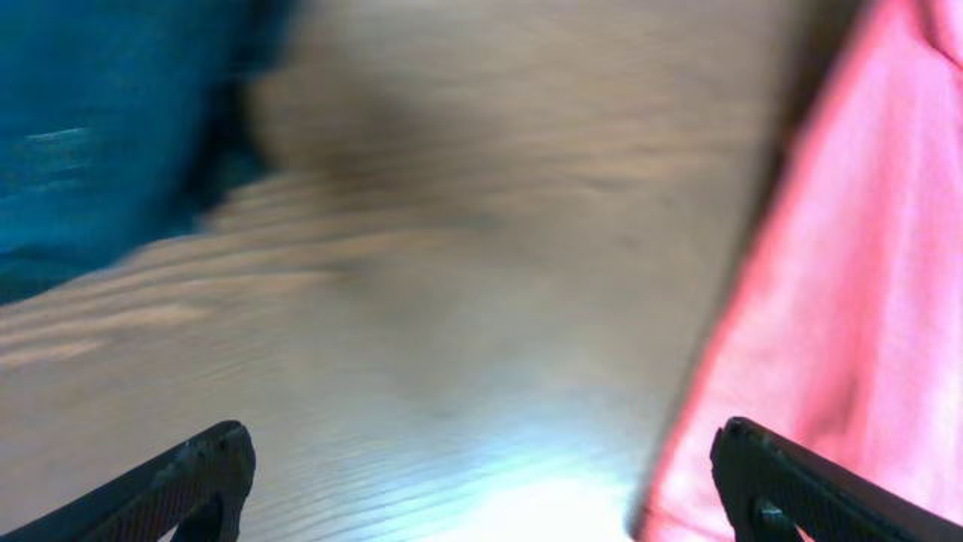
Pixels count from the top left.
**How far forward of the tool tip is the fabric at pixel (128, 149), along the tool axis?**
132 millimeters more.

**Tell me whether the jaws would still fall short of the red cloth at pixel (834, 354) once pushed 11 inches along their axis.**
nope

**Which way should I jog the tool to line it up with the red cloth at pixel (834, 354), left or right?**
I'd say right.

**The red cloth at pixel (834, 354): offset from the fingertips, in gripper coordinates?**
You'd move 226 millimeters right, 114 millimeters down and 188 millimeters forward.

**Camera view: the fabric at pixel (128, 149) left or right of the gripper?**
Left, judging by the image.

